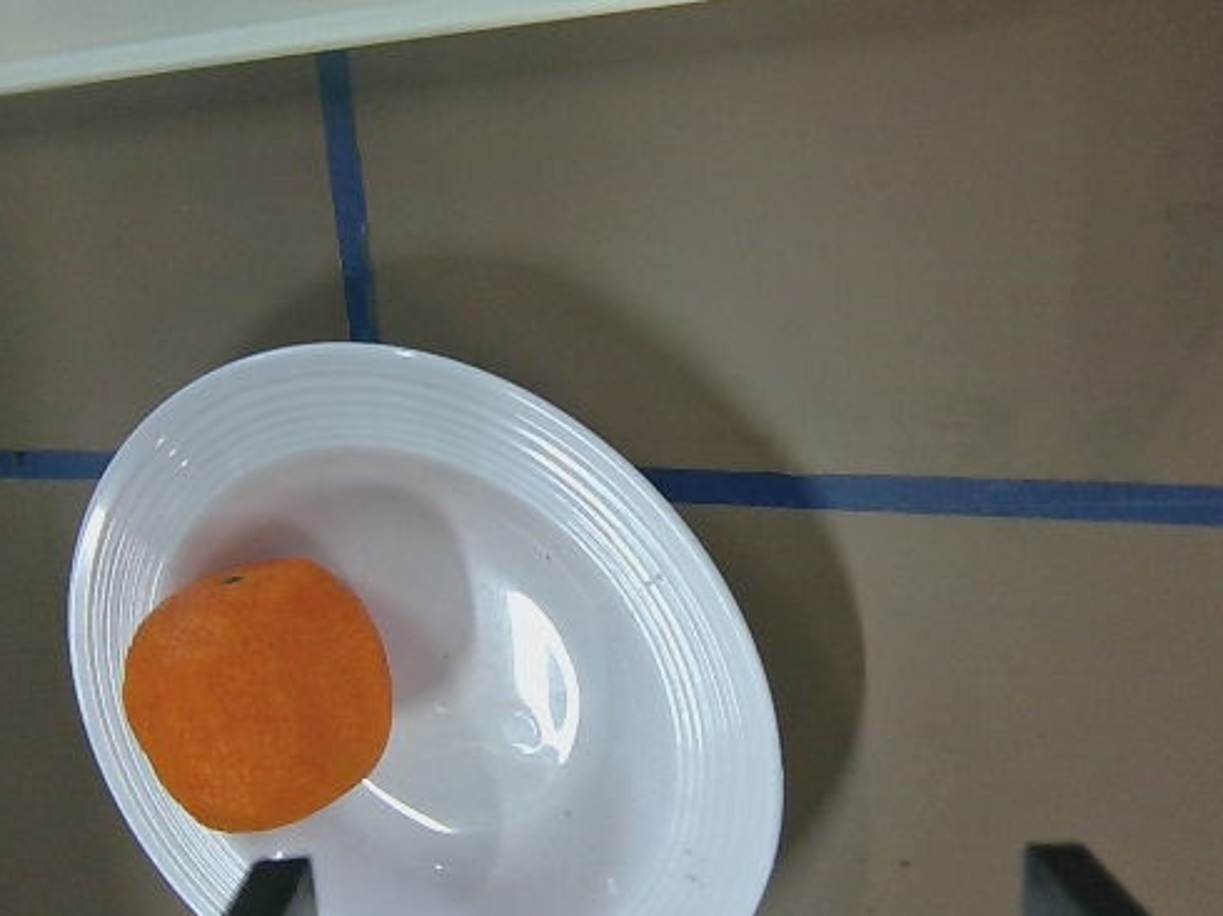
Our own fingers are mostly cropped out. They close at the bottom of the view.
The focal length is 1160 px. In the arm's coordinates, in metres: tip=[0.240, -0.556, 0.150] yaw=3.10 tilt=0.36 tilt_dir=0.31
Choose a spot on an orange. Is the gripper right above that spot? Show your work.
Orange: pixel (258, 690)
Going straight down, the gripper lands at: (825, 542)
Gap right in the image ≈ -0.138 m
Gap up in the image ≈ -0.034 m
Image right, in the arm's axes = (cos(yaw), sin(yaw)) = (cos(3.10), sin(3.10)) = (-0.999, 0.042)
Image up, in the arm's axes = (-sin(yaw), cos(yaw)) = (-0.042, -0.999)
Move = gap right × image right + gap up × image up = -0.138 × (-0.999, 0.042) + (-0.034) × (-0.042, -0.999) = (0.139, 0.028) m
New position = tip + move = (0.240, -0.556) + (0.139, 0.028) = (0.379, -0.528) m
Distance to move = √(0.139² + 0.028²) = 0.142 m
Lined up (within 0.02 m)? 0.142 ≥ 0.02, so no
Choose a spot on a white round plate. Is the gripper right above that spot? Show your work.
White round plate: pixel (547, 864)
Going straight down, the gripper lands at: (825, 542)
Gap right in the image ≈ -0.080 m
Gap up in the image ≈ -0.106 m
Image right, in the arm's axes = (cos(yaw), sin(yaw)) = (cos(3.10), sin(3.10)) = (-0.999, 0.042)
Image up, in the arm's axes = (-sin(yaw), cos(yaw)) = (-0.042, -0.999)
Move = gap right × image right + gap up × image up = -0.080 × (-0.999, 0.042) + (-0.106) × (-0.042, -0.999) = (0.084, 0.103) m
New position = tip + move = (0.240, -0.556) + (0.084, 0.103) = (0.324, -0.453) m
Distance to move = √(0.084² + 0.103²) = 0.133 m
Lined up (within 0.02 m)? 0.133 ≥ 0.02, so no
